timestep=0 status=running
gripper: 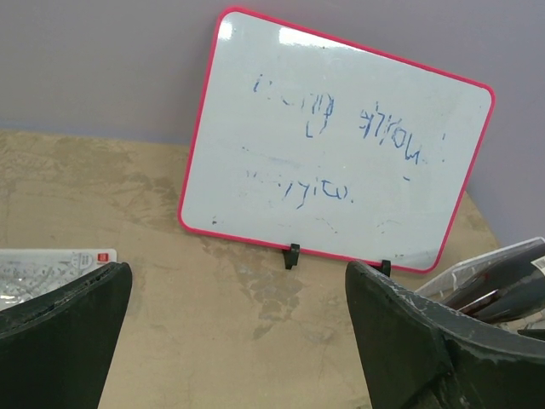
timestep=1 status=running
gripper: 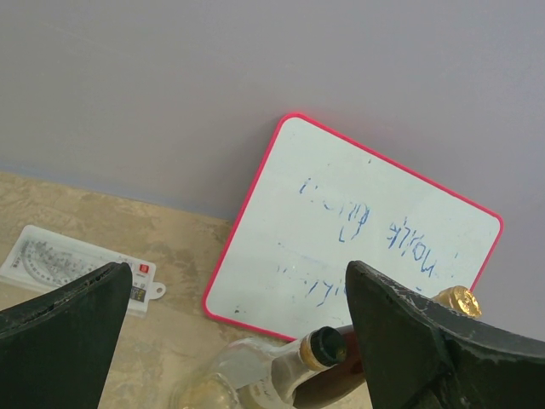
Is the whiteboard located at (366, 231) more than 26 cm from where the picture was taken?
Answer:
yes
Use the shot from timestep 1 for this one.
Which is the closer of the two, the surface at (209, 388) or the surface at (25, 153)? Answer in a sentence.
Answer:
Between the surface at (25, 153) and the surface at (209, 388), the nearer to the camera turns out to be the surface at (209, 388).
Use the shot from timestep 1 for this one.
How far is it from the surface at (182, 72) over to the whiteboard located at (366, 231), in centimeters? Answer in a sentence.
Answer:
The whiteboard located at (366, 231) lies at a distance from the surface at (182, 72) of about 32.9 cm.
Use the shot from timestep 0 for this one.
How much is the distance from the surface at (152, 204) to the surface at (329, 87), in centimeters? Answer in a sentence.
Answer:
Measured in 3D, the distance from the surface at (152, 204) to the surface at (329, 87) is 30.2 cm.
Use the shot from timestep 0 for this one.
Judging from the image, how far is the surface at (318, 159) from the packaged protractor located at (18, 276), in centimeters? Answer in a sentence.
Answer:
distance from the surface at (318, 159) to the packaged protractor located at (18, 276) is roughly 40.4 cm
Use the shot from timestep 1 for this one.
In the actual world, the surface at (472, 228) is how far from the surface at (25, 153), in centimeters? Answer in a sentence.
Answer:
The surface at (472, 228) and the surface at (25, 153) sit about 66.4 cm from each other.
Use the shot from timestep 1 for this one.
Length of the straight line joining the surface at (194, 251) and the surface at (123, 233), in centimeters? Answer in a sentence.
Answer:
The distance of the surface at (194, 251) from the surface at (123, 233) is about 11.1 cm.
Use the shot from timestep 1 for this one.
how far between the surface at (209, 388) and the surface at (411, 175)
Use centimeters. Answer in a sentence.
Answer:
The actual distance between the surface at (209, 388) and the surface at (411, 175) is close to 39.3 cm.
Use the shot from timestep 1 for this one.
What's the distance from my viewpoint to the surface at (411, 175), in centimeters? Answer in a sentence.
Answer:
In camera coordinates, the surface at (411, 175) has a depth of 54.1 cm.
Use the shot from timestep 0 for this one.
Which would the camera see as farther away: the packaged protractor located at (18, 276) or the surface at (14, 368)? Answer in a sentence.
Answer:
Between the packaged protractor located at (18, 276) and the surface at (14, 368), the object deeper in the scene is the packaged protractor located at (18, 276).
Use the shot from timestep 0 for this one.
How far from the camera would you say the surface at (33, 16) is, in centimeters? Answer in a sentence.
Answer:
The image puts the surface at (33, 16) at a depth of 42.1 cm.
